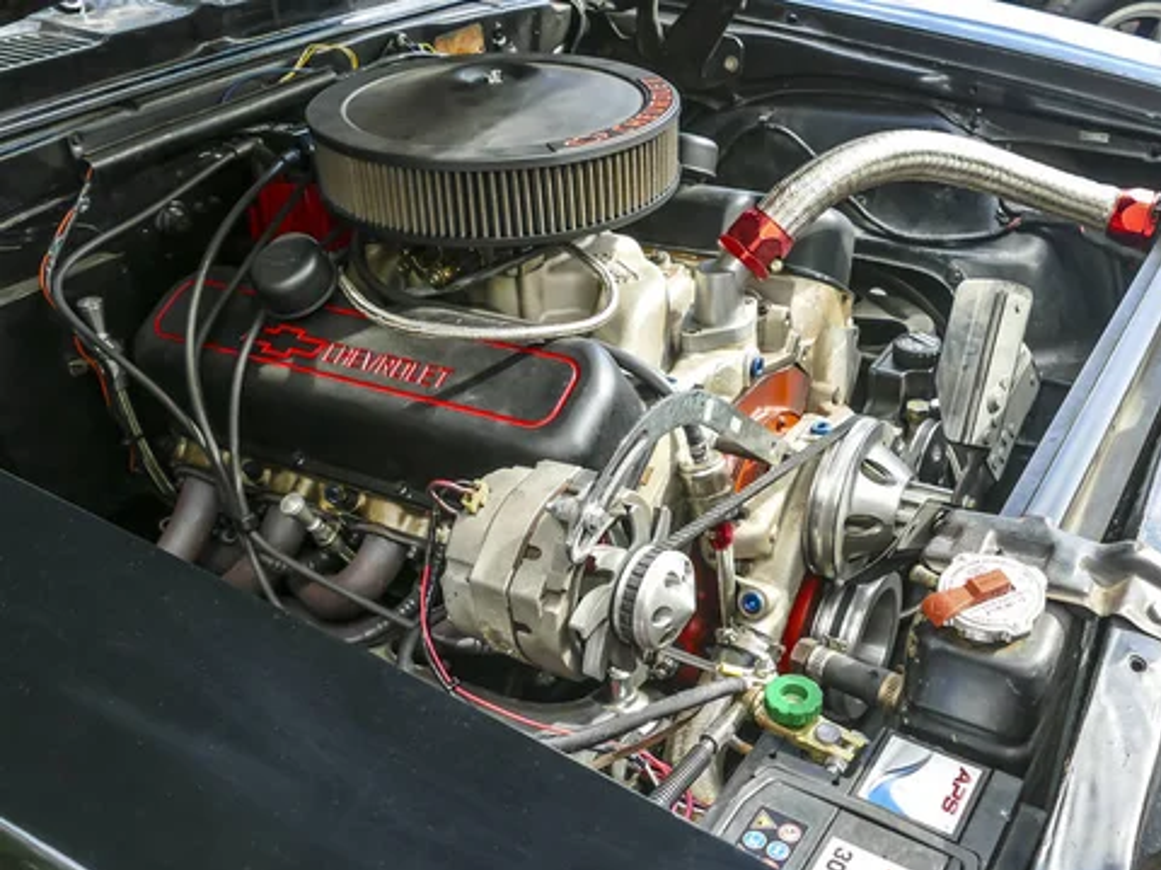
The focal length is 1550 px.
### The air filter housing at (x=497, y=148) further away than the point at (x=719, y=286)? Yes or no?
No

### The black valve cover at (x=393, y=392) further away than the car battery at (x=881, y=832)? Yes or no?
Yes

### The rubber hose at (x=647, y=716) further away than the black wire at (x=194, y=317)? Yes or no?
No

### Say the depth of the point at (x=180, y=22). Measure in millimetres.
1699mm

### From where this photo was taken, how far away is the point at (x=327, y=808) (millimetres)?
992mm

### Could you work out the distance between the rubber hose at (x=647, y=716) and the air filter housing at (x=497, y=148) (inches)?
20.4in

